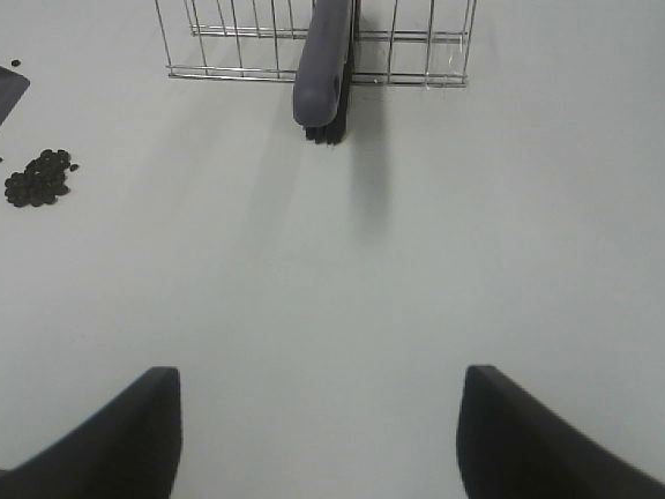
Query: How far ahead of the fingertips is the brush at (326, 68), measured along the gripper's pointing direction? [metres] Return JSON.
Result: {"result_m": 0.270}
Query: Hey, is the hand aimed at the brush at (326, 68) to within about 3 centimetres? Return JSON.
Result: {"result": false}
